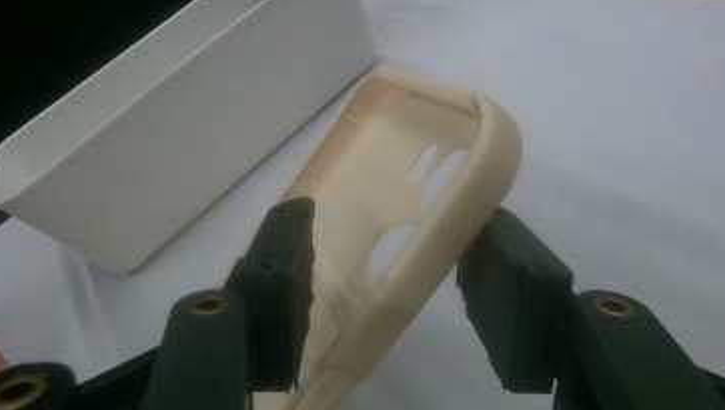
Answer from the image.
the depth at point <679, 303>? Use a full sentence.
Measured from the camera, point <679, 303> is 0.172 m away.
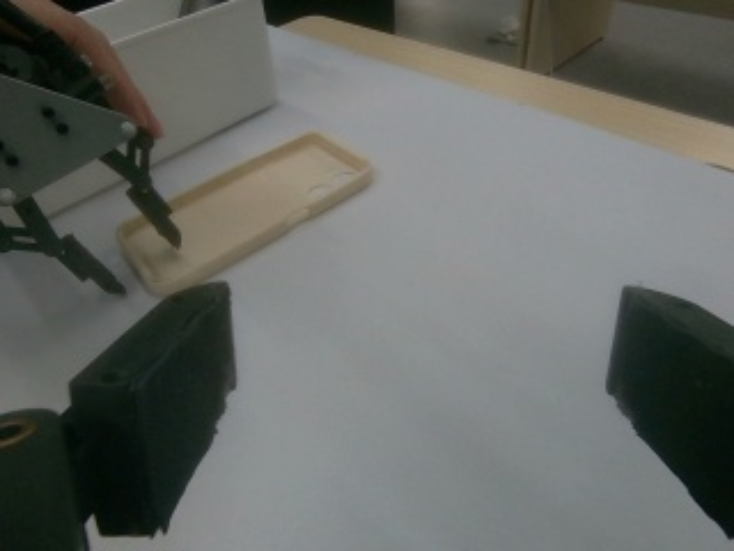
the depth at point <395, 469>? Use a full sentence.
Measured from the camera, point <395, 469> is 0.211 m away.
